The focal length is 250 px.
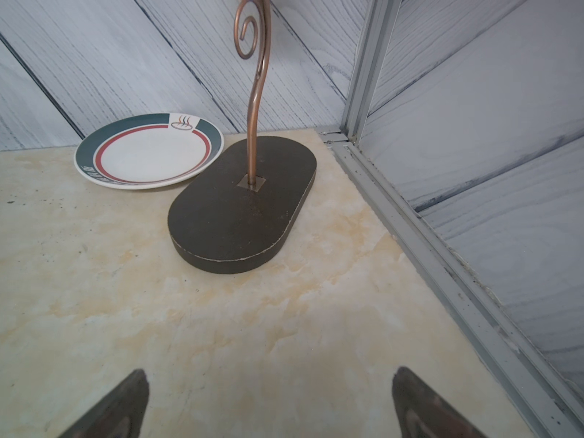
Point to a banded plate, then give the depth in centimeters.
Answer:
(92,155), 26.2 centimeters

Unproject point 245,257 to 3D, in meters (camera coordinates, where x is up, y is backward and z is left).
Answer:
(-0.028, -0.186, 0.037)

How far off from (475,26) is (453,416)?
33.5 centimetres

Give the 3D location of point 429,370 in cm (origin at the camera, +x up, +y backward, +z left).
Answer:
(-9.7, -17.2, -9.3)

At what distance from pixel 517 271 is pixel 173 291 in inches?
11.92

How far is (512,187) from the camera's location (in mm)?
245

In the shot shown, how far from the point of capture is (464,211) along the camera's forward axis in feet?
0.922

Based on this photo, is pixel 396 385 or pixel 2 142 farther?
pixel 2 142

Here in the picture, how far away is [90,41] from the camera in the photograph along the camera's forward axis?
0.284 meters

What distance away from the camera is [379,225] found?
0.258m

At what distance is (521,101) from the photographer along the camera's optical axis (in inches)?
9.34

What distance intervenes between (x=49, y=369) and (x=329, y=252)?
0.214 m

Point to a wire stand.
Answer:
(240, 220)

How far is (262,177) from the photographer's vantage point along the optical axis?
0.252 metres

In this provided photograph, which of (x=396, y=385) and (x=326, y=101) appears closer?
(x=396, y=385)

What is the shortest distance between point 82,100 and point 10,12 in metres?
0.091

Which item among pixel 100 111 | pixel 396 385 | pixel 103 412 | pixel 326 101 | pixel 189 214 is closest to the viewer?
pixel 103 412

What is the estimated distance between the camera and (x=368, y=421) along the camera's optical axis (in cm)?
14.7

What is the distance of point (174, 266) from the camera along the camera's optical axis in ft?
0.639
